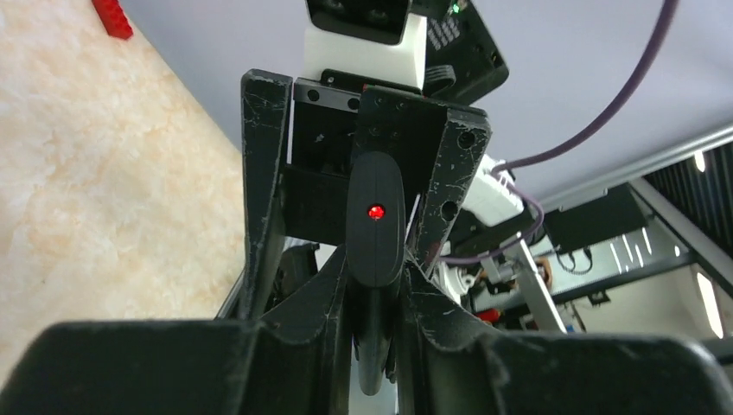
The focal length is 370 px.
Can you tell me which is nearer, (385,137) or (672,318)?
(385,137)

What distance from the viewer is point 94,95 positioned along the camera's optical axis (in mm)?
519

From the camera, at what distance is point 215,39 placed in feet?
2.316

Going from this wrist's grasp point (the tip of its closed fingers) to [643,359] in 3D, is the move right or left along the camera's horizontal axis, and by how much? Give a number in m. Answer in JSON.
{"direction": "right", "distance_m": 0.024}

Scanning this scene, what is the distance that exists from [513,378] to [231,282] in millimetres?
622

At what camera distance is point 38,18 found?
49.4 cm

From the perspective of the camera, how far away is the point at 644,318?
12.919 feet

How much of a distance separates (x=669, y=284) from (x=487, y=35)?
4927 millimetres

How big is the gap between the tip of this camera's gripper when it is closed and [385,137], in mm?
62

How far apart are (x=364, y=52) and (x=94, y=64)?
0.558 metres

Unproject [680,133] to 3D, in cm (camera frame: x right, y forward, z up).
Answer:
(60.2, 72.1, 14.5)

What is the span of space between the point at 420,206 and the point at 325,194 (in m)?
0.053

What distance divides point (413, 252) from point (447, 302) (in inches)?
3.27

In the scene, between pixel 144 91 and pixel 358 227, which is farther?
pixel 144 91

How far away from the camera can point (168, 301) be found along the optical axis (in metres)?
0.492

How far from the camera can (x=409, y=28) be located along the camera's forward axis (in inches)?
6.58

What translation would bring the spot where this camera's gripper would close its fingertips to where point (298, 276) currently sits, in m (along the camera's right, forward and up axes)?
(-0.108, 0.398, -0.081)

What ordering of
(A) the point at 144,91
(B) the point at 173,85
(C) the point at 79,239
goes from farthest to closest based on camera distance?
(B) the point at 173,85
(A) the point at 144,91
(C) the point at 79,239

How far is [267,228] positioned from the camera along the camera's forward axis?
6.67 inches

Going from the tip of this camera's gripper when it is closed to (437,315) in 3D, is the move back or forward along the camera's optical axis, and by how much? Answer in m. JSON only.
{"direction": "back", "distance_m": 0.065}

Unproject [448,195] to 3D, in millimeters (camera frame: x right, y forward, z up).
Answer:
(35, 174, 5)

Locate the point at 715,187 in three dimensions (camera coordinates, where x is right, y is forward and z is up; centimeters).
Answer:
(336.3, 362.4, 20.0)

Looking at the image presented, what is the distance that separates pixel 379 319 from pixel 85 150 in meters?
0.534

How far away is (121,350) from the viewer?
0.110 feet

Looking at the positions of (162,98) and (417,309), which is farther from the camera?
(162,98)

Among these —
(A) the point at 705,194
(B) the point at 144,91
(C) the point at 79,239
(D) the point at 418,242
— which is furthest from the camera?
(A) the point at 705,194

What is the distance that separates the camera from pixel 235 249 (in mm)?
638
